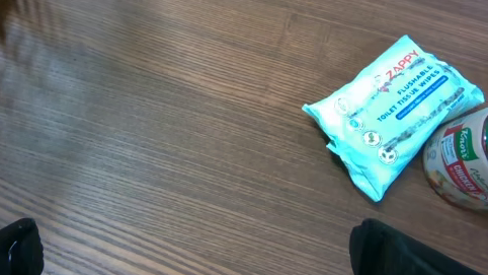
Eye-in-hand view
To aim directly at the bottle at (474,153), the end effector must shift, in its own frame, down.
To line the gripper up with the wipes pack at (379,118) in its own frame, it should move 131 mm to the right and 32 mm down.
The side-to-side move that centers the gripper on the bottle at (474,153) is 173 mm to the right.
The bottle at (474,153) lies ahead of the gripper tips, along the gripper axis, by 105 mm.
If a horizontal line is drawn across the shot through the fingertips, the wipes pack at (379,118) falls above it.
